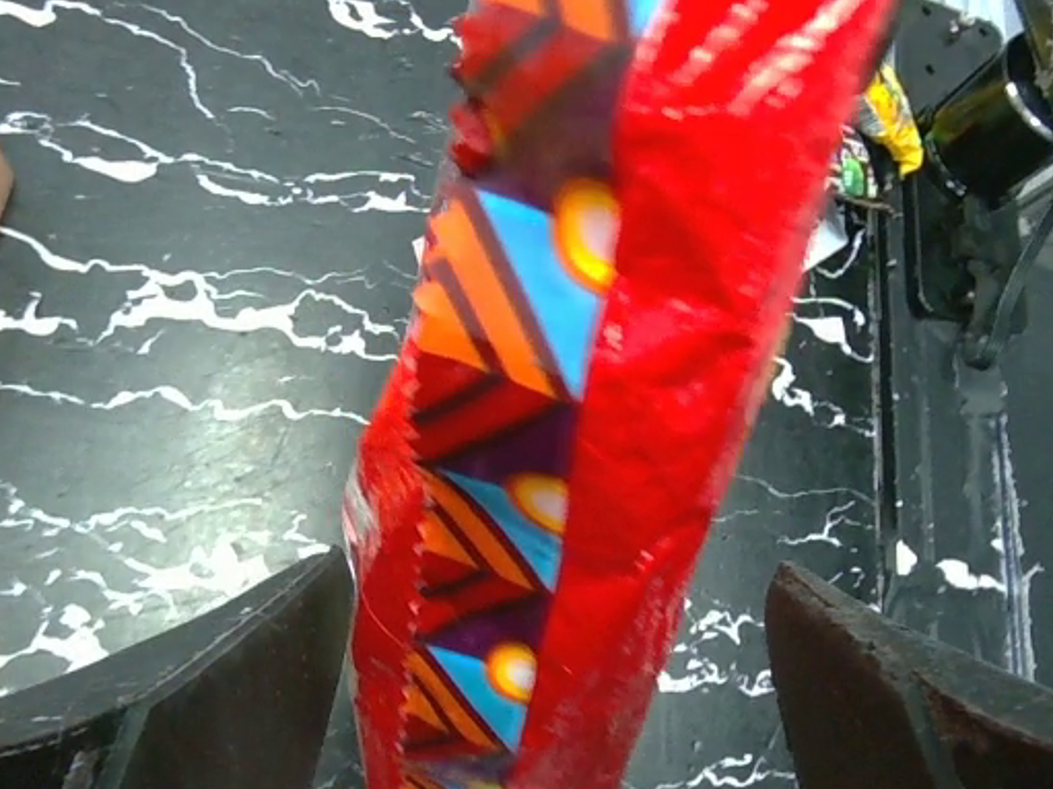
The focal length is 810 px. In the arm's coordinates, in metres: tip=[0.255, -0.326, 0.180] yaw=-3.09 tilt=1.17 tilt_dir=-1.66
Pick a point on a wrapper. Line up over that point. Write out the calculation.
Wrapper: pixel (650, 124)
Where the gripper would land: (417, 644)
Gap right in the picture ≈ -0.026 m, ignoring height (the point only appears right of the landing spot because of the viewpoint)
Gap up in the picture ≈ 0.014 m
Picture right, in the arm's axes = (cos(yaw), sin(yaw)) = (cos(-3.09), sin(-3.09)) = (-0.999, -0.052)
Picture up, in the arm's axes = (-sin(yaw), cos(yaw)) = (0.052, -0.999)
Move = gap right · picture right + gap up · picture up = -0.026 · (-0.999, -0.052) + 0.014 · (0.052, -0.999) = (0.027, -0.013) m
Target = tip + move = (0.255, -0.326) + (0.027, -0.013) = (0.282, -0.339) m
Length of the move = √(0.027² + (-0.013)²) = 0.030 m
Lined up to begin with (within 0.02 m)? 0.030 ≥ 0.02, so no
